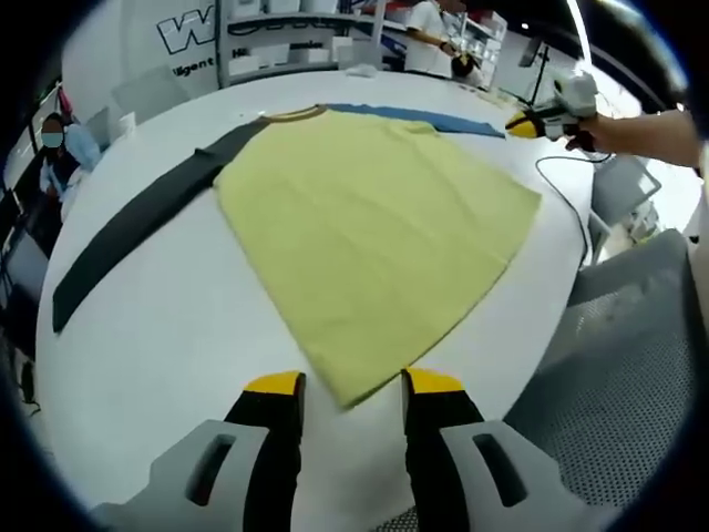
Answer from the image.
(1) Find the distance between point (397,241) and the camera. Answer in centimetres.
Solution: 18.6 centimetres.
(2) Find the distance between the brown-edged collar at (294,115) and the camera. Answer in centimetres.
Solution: 34.5 centimetres.
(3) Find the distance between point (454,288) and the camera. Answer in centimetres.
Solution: 16.5 centimetres.
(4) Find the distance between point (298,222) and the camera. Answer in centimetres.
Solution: 18.7 centimetres.
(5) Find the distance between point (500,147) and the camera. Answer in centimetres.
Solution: 38.7 centimetres.
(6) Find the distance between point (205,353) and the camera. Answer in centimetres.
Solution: 12.0 centimetres.
